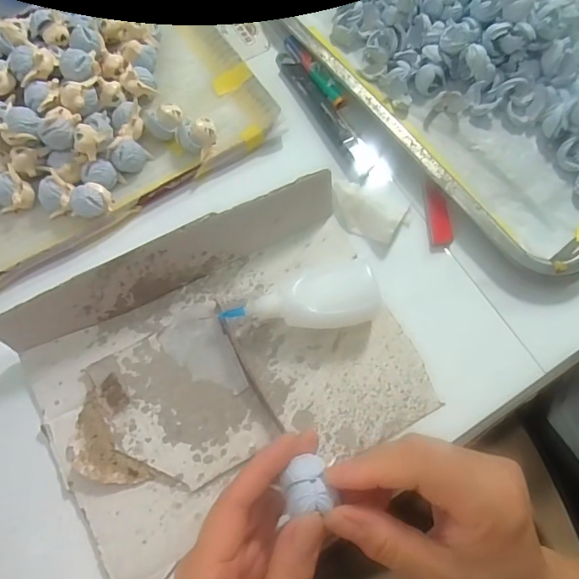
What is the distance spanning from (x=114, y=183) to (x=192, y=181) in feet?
0.184

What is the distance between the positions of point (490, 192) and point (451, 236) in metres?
0.053

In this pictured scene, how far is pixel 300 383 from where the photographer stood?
323 mm

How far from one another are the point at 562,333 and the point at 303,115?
25.7 centimetres

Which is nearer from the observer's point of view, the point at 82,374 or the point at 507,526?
the point at 507,526

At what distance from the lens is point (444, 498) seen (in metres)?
0.212

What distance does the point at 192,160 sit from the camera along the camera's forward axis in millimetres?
371

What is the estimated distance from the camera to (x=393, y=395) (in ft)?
1.059

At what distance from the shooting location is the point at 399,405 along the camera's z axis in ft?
1.053

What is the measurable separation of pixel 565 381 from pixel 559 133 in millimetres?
376

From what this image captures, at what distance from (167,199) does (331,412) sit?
19.7 centimetres

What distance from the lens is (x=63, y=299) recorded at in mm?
295

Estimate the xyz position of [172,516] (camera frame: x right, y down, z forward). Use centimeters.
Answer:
(-7.0, 13.7, 29.1)

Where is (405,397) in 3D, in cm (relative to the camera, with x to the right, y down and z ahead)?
(7.7, 7.2, 32.3)

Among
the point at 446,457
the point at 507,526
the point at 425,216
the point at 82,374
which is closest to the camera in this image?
the point at 507,526

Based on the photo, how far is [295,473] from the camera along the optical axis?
236 millimetres

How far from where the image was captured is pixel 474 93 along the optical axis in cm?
39.1

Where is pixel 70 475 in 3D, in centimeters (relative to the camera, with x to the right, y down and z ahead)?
(-13.4, 11.4, 29.6)

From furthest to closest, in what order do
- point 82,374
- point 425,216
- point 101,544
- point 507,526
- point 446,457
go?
point 425,216 > point 82,374 > point 101,544 > point 446,457 > point 507,526

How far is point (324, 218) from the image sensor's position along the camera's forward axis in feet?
1.176

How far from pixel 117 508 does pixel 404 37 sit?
40.5 cm

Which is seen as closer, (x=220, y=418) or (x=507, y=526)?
(x=507, y=526)

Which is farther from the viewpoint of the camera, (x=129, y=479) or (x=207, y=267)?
(x=207, y=267)
